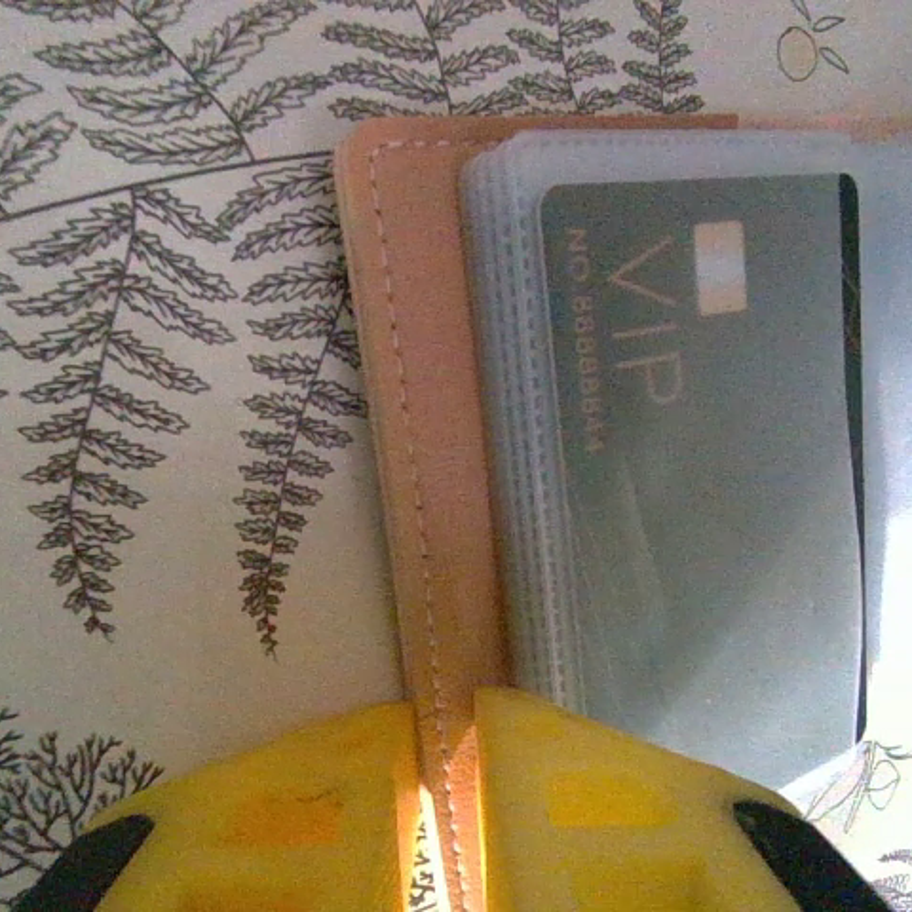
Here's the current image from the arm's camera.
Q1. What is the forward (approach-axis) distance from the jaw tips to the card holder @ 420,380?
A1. ~1.0 centimeters

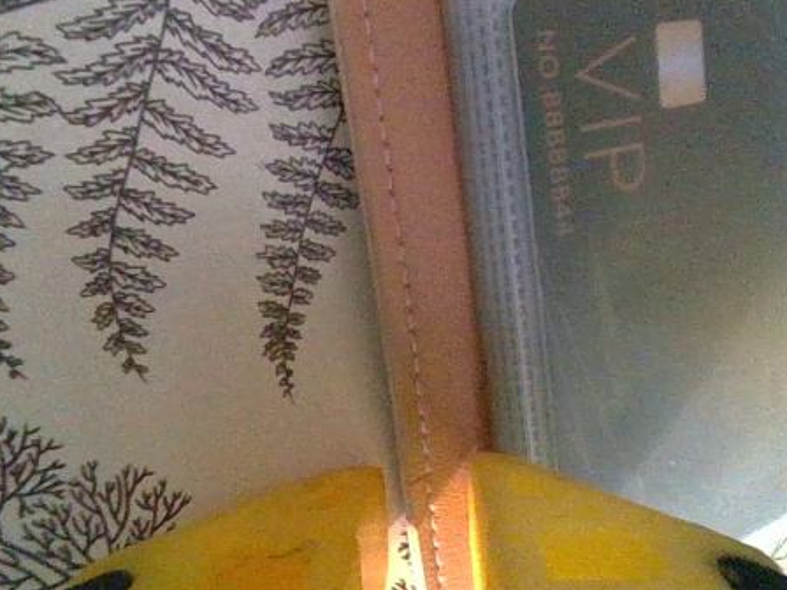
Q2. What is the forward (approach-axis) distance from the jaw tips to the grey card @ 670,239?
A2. ~1.5 centimeters

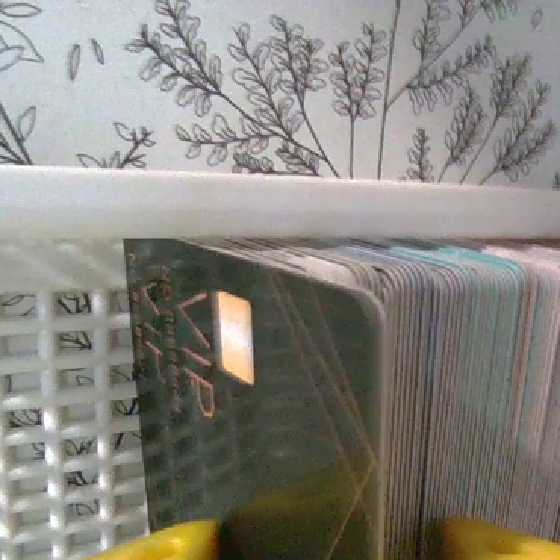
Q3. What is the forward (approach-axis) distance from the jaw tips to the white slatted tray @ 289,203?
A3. ~2.8 centimeters

